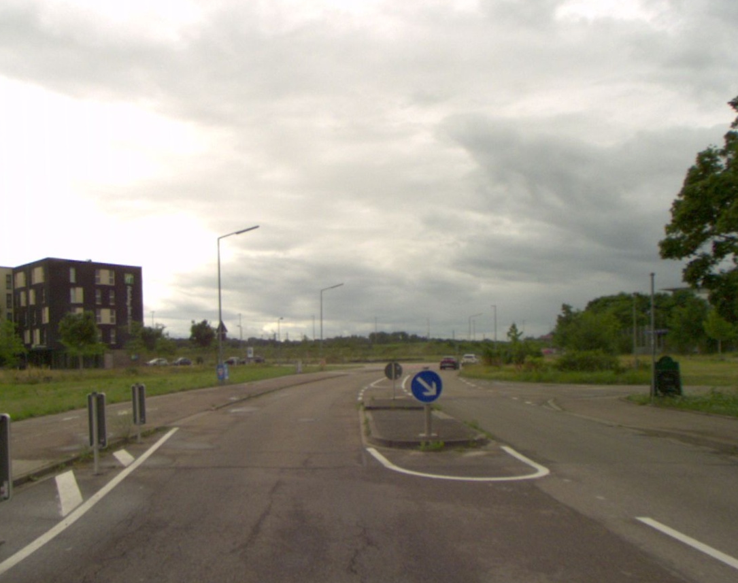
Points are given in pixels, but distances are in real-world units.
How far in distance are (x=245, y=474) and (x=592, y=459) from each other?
5514 millimetres

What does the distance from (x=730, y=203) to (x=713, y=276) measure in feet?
14.7

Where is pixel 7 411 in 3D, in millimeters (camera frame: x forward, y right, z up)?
(17553, -11369, -3698)

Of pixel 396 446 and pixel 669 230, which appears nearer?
pixel 396 446

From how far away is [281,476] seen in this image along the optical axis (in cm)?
860

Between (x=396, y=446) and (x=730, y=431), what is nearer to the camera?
(x=396, y=446)

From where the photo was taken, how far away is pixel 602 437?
44.0ft

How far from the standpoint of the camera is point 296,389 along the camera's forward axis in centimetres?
3297

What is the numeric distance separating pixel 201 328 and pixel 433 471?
62113 mm

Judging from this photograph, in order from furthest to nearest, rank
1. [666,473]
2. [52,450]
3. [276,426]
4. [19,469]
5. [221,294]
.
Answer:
[221,294] > [276,426] > [52,450] > [666,473] > [19,469]

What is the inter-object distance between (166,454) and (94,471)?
1609mm

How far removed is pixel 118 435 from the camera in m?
11.0

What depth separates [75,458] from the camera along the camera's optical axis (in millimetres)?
9421

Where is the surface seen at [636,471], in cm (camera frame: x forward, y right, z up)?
(928, 372, -263)

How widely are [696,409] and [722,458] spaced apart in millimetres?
6525

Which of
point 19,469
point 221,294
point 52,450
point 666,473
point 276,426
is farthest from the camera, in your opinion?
point 221,294

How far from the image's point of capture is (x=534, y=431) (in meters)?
14.1

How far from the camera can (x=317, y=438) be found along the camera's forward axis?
12.7m

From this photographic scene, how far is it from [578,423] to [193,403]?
12520 mm

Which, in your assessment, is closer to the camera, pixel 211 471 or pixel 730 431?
pixel 211 471

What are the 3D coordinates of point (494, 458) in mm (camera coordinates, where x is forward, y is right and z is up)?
(10061, 1913, -2705)

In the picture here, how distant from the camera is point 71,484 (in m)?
7.75

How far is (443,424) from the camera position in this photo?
15695mm
